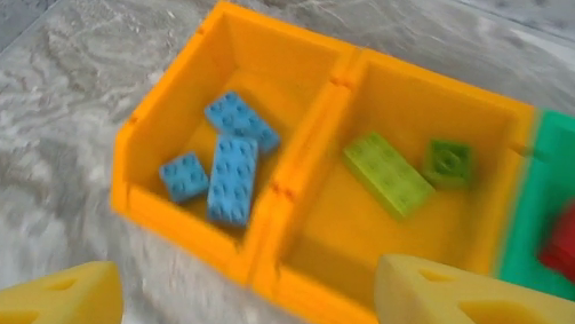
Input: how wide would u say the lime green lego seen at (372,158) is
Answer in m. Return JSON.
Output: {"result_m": 0.035}
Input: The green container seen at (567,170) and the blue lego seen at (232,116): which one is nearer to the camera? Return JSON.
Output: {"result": "green container"}
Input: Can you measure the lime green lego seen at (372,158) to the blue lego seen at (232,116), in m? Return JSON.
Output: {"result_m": 0.116}
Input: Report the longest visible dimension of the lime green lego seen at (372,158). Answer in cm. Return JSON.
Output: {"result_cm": 6.4}
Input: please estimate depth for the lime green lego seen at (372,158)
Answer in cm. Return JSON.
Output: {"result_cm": 33.7}
